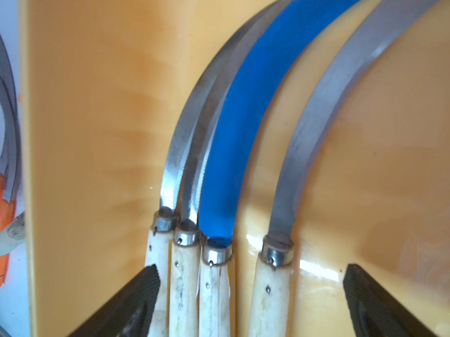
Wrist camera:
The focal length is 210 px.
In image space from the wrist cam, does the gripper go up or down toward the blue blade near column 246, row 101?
up
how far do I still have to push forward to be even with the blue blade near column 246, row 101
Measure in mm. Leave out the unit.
53
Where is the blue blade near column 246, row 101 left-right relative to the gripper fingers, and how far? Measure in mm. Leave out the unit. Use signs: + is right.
-5
